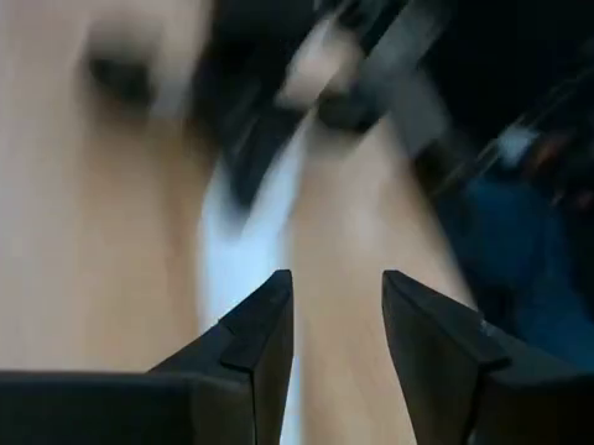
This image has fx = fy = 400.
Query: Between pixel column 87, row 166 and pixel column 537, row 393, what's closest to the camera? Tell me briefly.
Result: Pixel column 537, row 393, it seems.
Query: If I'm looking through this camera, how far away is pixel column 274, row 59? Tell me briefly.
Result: 25.5 centimeters from the camera.
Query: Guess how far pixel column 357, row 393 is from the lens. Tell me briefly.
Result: Somewhere near 23.3 centimeters.
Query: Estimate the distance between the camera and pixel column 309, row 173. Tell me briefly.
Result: 30.0 centimeters.
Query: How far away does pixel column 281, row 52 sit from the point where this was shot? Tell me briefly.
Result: Roughly 25.3 centimeters from the viewpoint.
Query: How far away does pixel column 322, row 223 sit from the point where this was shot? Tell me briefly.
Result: About 28.3 centimeters from the camera.
